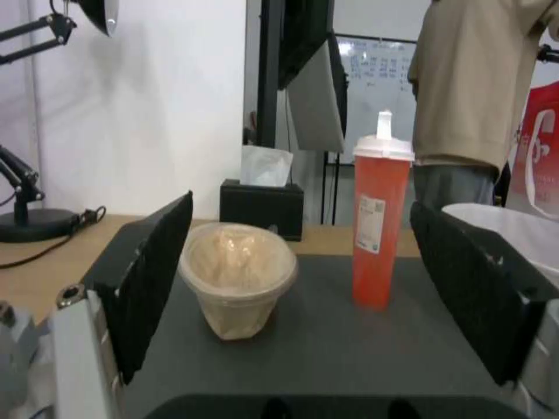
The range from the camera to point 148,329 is 9 cm.
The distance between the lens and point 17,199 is 60 cm.
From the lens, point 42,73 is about 74 cm away.
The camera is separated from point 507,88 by 98 cm.
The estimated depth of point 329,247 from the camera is 65 cm.
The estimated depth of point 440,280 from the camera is 11 cm.
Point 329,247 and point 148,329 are 58 cm apart.
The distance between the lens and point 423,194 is 124 cm.
